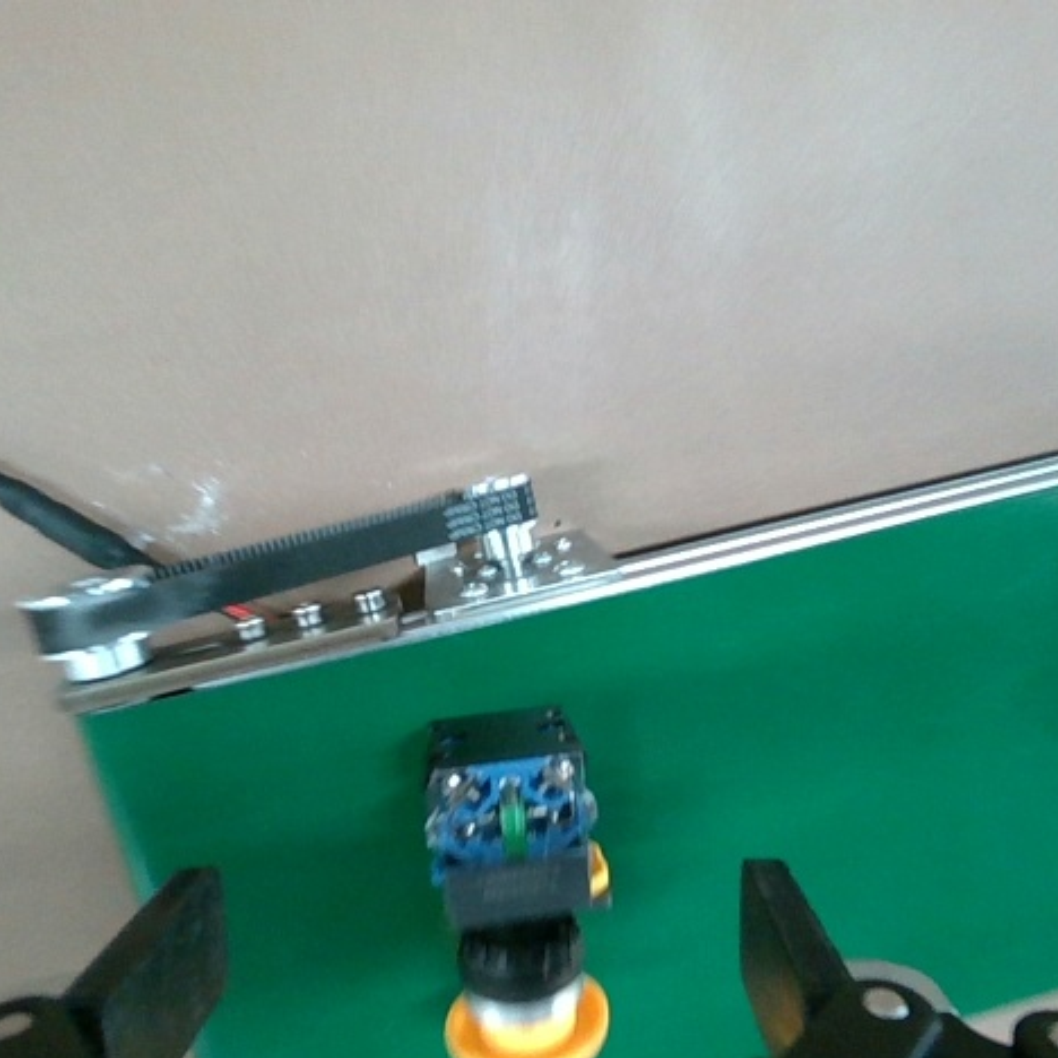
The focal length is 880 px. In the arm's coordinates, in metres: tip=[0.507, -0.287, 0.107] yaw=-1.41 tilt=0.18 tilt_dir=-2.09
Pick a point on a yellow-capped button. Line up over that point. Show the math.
Yellow-capped button: at (518, 876)
Where the gripper would land: (478, 821)
Offset right in the picture ~ 0.008 m
Offset up in the picture ~ -0.011 m
Picture right, in the arm's axes = (cos(yaw), sin(yaw)) = (cos(-1.41), sin(-1.41)) = (0.160, -0.987)
Picture up, in the arm's axes = (-sin(yaw), cos(yaw)) = (0.987, 0.160)
Move = offset right * picture right + offset up * picture up = 0.008 * (0.160, -0.987) + (-0.011) * (0.987, 0.160) = (-0.010, -0.010) m
Goal = tip + move = (0.507, -0.287) + (-0.010, -0.010) = (0.497, -0.297) m
Length of the move = sqrt((-0.010)**2 + (-0.010)**2) = 0.014 m
Lined up already (within 0.02 m)? 0.014 < 0.02, so yes
